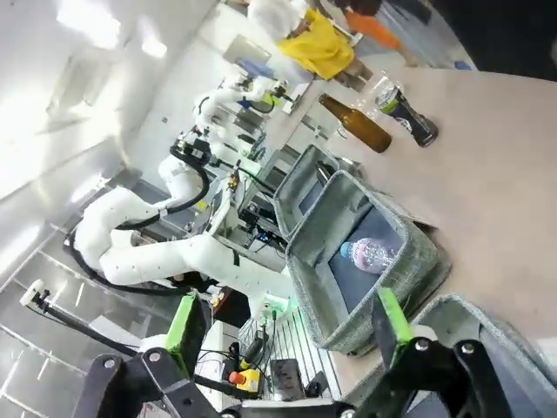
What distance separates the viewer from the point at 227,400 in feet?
2.974

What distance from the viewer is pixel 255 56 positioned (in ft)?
18.215

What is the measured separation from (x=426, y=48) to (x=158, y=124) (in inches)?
174.78

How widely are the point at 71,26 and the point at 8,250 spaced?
2.074m

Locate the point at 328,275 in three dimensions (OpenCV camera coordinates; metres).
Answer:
(0.100, 0.123, 0.638)

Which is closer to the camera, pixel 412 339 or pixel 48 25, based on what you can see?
pixel 412 339

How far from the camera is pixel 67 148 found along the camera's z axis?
8.921 ft

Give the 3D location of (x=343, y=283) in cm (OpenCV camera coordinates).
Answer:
(12.2, 13.0, 58.8)

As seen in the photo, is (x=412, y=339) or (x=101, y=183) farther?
(x=101, y=183)

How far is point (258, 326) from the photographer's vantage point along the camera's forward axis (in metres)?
1.126

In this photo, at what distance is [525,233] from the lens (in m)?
0.312

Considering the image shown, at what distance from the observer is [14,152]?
185.9 cm

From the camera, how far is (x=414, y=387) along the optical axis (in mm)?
87

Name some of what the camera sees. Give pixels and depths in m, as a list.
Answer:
- Pepsi can [410,118]: 0.543 m

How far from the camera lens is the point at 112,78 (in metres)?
2.985

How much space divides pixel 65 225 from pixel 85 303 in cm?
109.4

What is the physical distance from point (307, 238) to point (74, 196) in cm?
369.4
